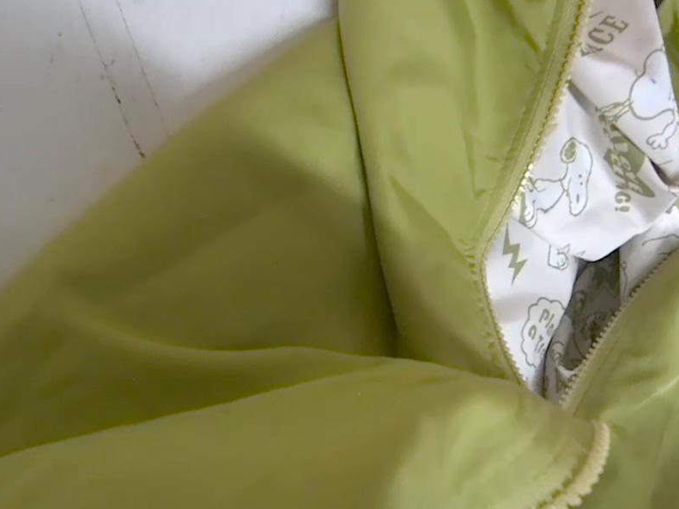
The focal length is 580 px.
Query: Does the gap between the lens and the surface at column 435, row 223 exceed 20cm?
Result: yes
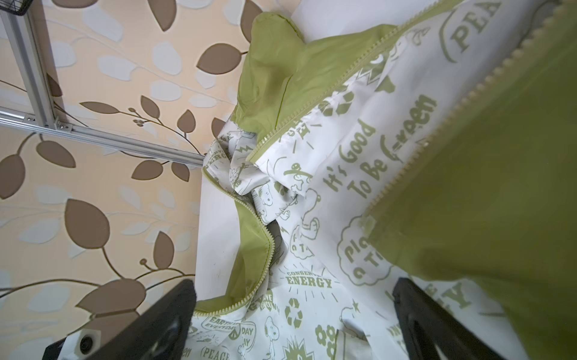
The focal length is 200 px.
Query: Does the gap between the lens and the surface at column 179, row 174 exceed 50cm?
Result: yes
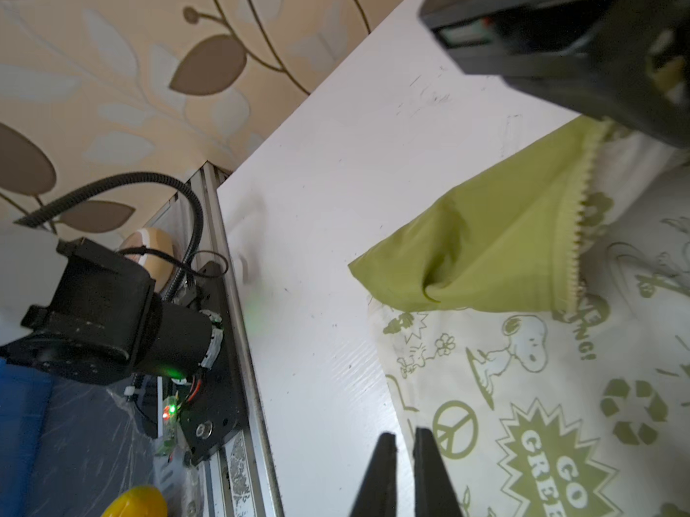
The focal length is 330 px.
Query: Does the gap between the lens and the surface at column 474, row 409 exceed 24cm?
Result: no
